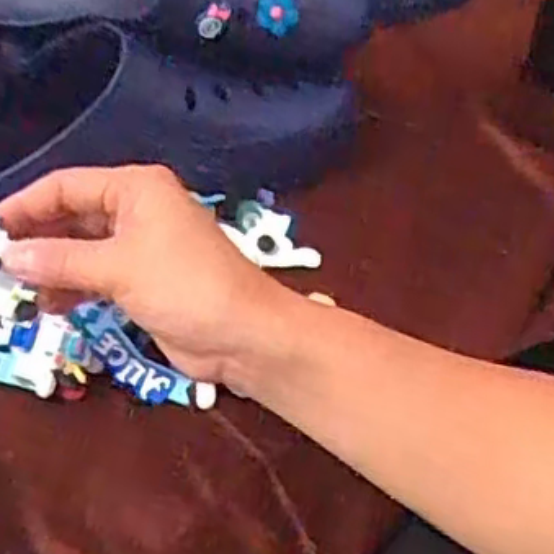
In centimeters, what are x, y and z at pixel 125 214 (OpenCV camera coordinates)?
(-6.7, -2.7, 41.4)

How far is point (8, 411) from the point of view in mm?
479

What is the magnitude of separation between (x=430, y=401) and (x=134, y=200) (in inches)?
6.10

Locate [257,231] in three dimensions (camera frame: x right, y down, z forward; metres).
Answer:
(-0.012, -0.027, 0.561)

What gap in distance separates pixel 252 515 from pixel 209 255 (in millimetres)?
138

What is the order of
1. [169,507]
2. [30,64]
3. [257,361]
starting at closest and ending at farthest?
[257,361] < [169,507] < [30,64]

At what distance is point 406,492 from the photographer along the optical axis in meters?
0.428

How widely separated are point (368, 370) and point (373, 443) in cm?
3.3

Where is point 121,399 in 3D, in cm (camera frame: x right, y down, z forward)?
(-7.9, 6.2, 48.6)

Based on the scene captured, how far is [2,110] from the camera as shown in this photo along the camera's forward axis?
20.65 inches

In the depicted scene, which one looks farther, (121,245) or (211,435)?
(211,435)

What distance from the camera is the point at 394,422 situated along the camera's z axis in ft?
1.355

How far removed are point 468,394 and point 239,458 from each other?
0.407 feet

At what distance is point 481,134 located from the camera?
25.00 inches

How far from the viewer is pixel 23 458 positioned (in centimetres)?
46.4

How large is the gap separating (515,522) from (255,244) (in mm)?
220

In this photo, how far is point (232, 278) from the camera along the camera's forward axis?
410 mm

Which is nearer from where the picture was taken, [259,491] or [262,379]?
[262,379]

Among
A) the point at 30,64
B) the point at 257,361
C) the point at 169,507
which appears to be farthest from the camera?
the point at 30,64

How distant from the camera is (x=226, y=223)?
567 millimetres

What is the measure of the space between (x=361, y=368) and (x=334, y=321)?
0.024m

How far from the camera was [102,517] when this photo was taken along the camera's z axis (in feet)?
1.474

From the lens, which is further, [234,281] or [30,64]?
[30,64]
